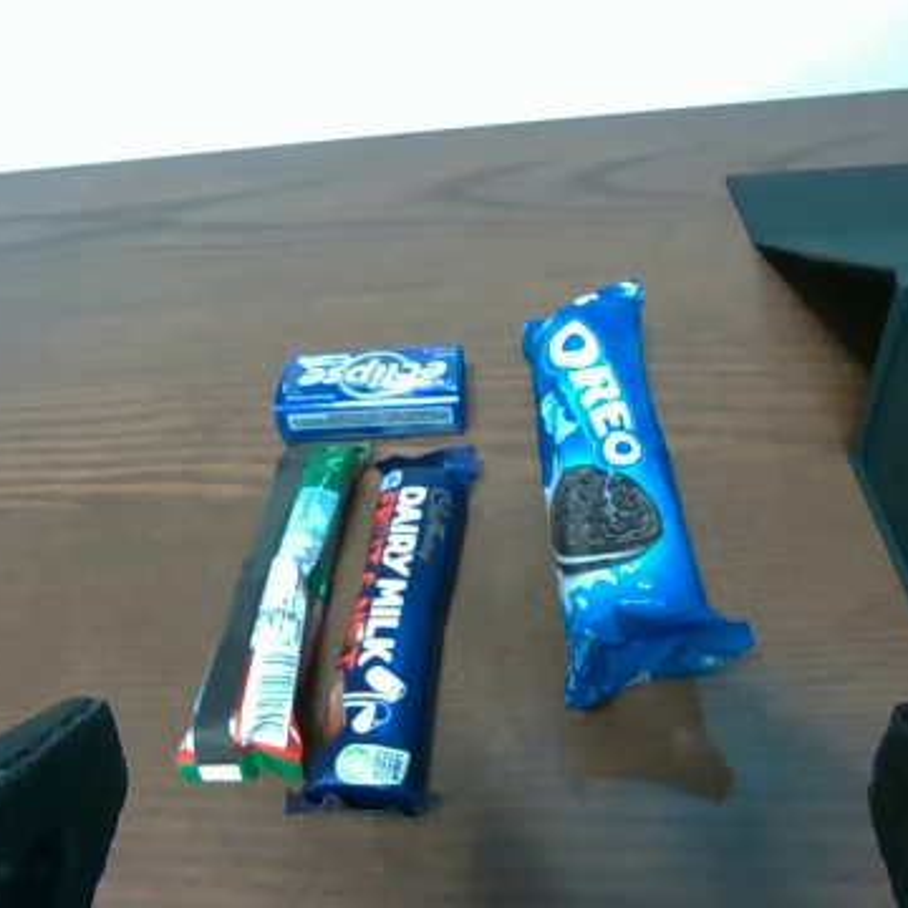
**Question:** With the Oreo packet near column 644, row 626 as the goal, is the required motion of the dark blue wrapper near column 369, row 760 to the left or to the right in the image?
(1) left
(2) right
**Answer:** (2)

**Question:** Would a 200 millimeters forward shift leave the gripper's fingertips beyond the Oreo packet?
(1) Yes
(2) No
**Answer:** (1)

